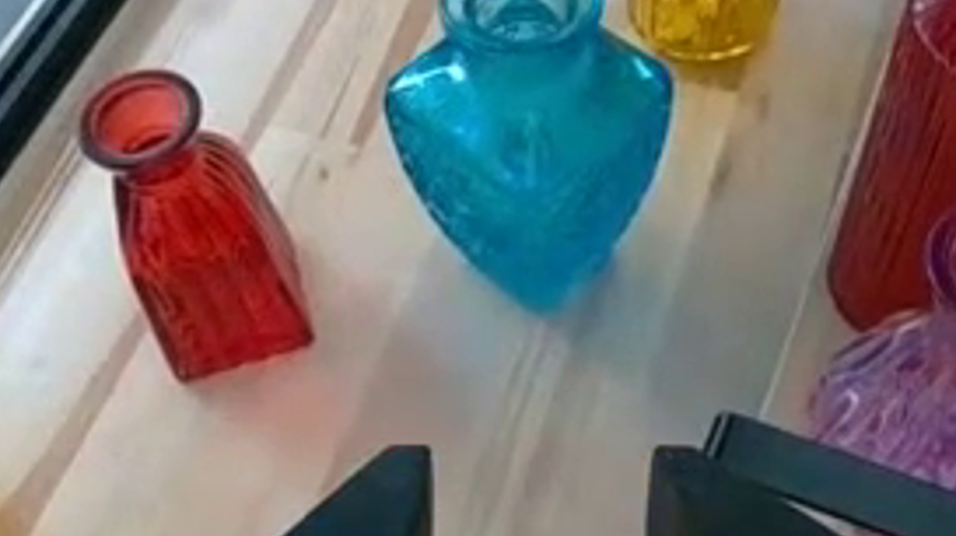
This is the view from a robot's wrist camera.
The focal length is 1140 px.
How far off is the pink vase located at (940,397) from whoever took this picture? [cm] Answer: 25.3cm
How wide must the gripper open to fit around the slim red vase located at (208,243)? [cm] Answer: 4.5cm
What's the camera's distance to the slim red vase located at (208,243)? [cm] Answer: 35.9cm
